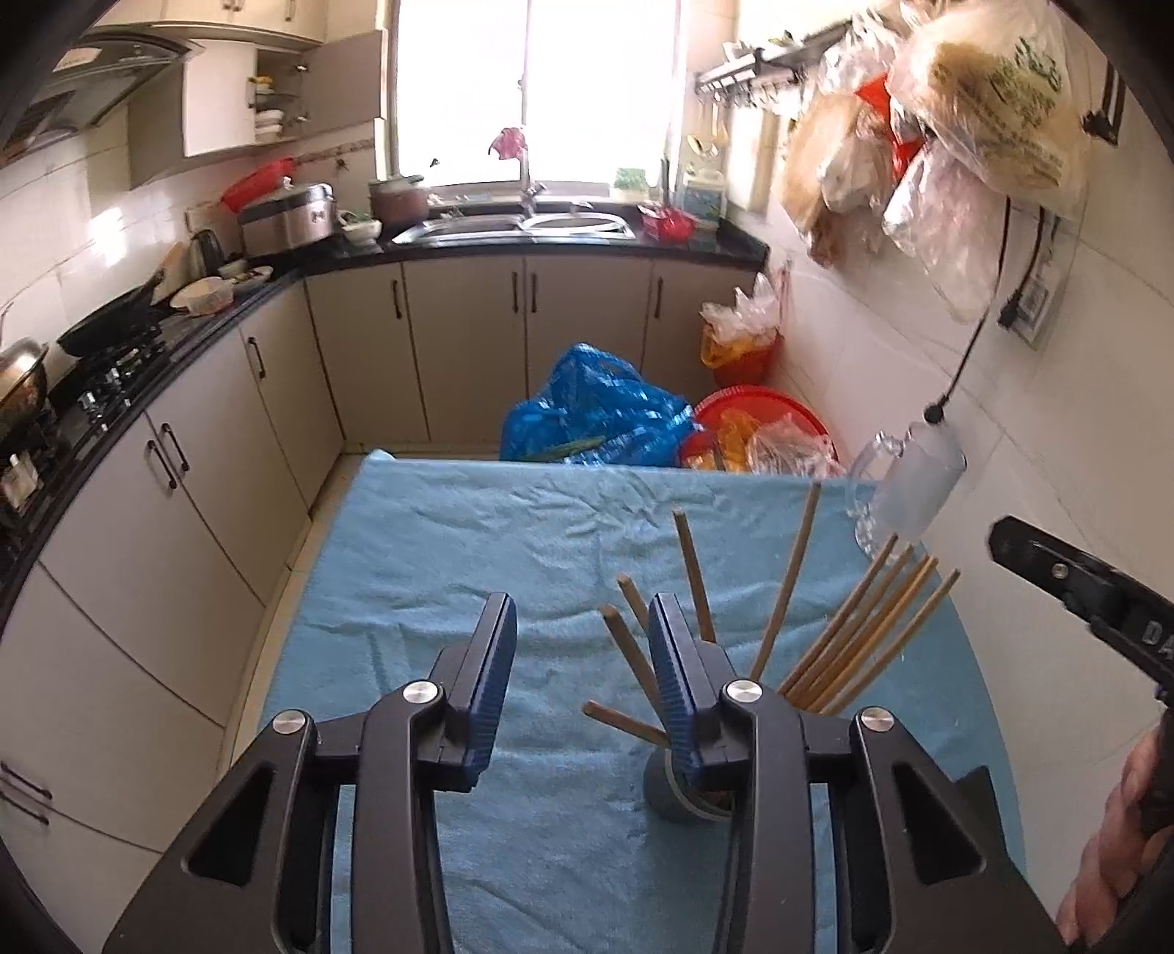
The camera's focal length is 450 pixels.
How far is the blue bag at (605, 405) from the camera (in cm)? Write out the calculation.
Actual size ≈ 28.6 cm
Edge pixels: (526, 401), (691, 410)
Size in pixels = √((691 − 526)² + (410 − 401)²) = 165 px
Depth = focal length × actual size / size in pixels = 450 × 28.6 / 165 = 78.0 cm
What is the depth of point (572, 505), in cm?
47.3
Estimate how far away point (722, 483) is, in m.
0.51
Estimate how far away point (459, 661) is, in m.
0.09
